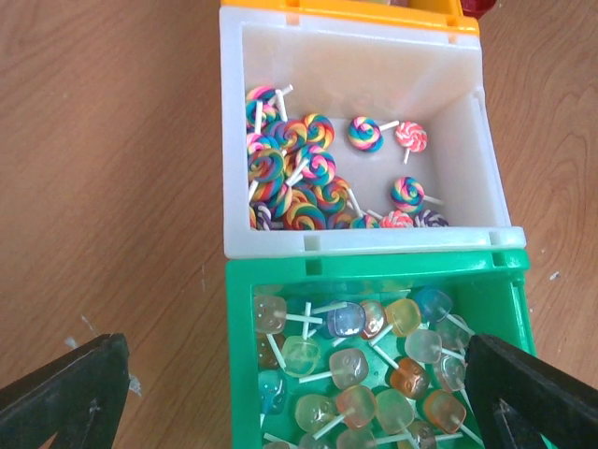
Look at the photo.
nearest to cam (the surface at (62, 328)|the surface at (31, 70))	surface at (62, 328)
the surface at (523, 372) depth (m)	0.07
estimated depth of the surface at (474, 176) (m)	0.23
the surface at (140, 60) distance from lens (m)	0.24
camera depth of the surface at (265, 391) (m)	0.19
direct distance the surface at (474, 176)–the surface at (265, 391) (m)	0.18
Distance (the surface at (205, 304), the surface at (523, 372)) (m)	0.17
